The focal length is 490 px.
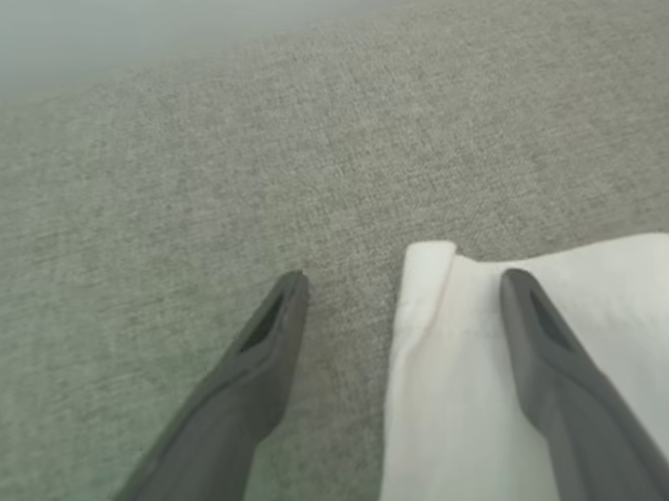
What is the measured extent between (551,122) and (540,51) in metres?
0.030

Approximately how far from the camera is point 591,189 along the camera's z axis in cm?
11.0

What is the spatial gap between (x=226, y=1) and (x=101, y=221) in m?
0.210

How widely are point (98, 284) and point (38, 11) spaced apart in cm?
23.1

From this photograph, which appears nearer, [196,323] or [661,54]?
[196,323]

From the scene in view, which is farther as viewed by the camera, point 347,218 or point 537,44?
point 537,44

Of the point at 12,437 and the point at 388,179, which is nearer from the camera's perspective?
the point at 12,437

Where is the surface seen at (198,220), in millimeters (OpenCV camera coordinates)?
(-31, -7, 117)

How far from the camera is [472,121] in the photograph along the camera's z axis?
124 millimetres

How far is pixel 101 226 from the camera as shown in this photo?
11.8cm

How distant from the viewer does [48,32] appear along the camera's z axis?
0.919 feet

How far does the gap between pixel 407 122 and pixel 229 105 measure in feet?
0.161

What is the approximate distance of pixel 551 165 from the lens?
4.49 inches

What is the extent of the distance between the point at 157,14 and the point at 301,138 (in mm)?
206

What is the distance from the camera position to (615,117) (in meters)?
0.121

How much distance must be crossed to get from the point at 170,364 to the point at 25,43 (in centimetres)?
26.6

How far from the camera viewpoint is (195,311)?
0.345ft

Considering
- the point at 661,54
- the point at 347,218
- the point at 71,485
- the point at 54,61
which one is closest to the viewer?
the point at 71,485

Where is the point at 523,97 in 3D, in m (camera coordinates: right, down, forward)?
(0.051, -0.042, 0.127)

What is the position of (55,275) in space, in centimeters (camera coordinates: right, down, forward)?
(-5.9, 0.5, 11.2)

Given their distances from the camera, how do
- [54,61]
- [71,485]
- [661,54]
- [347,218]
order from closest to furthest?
[71,485]
[347,218]
[661,54]
[54,61]

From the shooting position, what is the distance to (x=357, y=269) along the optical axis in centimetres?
10.6

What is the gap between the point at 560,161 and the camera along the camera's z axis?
0.115m
